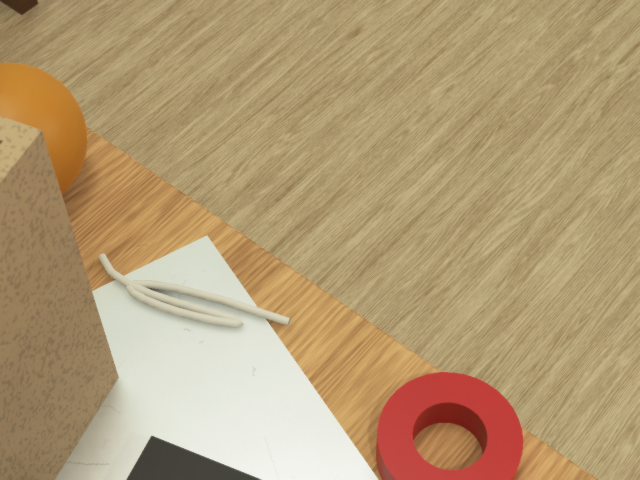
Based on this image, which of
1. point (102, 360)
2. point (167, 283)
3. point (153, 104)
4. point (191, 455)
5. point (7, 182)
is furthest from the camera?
point (153, 104)

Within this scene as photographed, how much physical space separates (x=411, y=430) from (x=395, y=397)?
0.056 feet

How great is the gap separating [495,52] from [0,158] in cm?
158.4

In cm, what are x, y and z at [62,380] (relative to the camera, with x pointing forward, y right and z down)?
(46.4, -10.6, 5.8)

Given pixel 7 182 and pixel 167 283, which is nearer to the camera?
pixel 7 182

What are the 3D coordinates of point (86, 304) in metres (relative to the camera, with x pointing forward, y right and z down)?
(0.461, -0.096, 0.027)

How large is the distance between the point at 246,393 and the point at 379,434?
0.227 ft

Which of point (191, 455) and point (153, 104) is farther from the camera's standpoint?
point (153, 104)

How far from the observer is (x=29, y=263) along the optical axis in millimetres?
405

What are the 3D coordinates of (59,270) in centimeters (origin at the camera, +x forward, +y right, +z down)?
(42.9, -10.0, 1.2)

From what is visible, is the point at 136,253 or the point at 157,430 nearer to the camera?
the point at 157,430

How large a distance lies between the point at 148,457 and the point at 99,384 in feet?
0.255

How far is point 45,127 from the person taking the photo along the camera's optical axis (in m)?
0.534

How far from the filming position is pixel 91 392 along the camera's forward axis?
49.5 cm

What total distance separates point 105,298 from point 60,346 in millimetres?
95

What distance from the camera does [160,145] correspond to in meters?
1.765

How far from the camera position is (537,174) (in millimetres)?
1722

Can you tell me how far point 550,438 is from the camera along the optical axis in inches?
57.34

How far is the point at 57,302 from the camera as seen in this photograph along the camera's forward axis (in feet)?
1.431

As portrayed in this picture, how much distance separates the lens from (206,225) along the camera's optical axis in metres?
0.573

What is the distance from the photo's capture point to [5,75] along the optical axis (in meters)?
0.541

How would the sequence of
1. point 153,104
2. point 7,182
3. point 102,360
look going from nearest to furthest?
point 7,182 < point 102,360 < point 153,104

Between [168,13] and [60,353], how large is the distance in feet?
5.132
